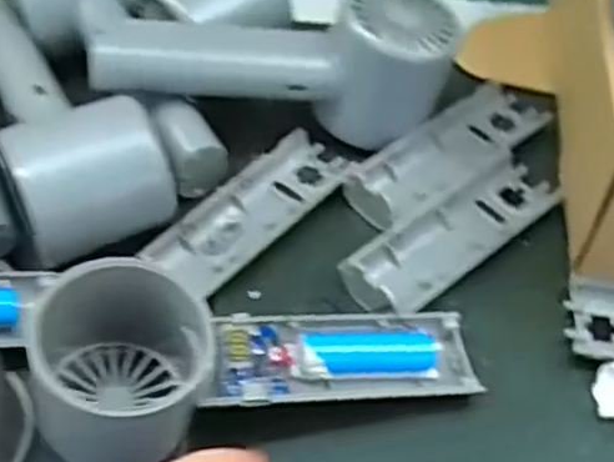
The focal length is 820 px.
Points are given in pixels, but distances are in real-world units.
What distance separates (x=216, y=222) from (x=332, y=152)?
0.220ft

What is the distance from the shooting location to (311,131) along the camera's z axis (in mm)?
384

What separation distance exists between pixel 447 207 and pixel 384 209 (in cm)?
3.1

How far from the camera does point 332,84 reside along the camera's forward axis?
36.2 centimetres

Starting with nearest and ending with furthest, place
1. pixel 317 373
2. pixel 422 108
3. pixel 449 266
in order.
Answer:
1. pixel 317 373
2. pixel 449 266
3. pixel 422 108

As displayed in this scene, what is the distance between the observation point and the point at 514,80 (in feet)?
1.344

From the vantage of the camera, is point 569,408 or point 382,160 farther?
point 382,160

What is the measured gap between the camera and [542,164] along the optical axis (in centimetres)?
39.4

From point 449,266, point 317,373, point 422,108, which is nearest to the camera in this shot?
point 317,373

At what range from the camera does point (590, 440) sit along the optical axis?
0.306 m

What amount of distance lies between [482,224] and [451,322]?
0.056m

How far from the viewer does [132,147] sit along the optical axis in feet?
1.026

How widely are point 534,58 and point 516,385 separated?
0.174 metres

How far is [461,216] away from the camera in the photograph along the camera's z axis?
0.359 meters

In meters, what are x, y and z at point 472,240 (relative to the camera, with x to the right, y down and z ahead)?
(0.070, 0.004, 0.348)

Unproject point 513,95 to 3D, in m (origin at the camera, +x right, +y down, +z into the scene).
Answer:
(0.101, -0.066, 0.406)

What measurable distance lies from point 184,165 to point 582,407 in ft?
0.602

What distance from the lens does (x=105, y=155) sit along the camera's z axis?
30.8cm

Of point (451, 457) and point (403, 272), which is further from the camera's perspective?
point (403, 272)

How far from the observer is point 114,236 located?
0.326 metres

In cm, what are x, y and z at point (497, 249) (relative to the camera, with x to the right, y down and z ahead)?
(7.9, 0.8, 34.6)

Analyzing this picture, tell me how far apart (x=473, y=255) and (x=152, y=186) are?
0.441 feet

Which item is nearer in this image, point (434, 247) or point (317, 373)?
point (317, 373)
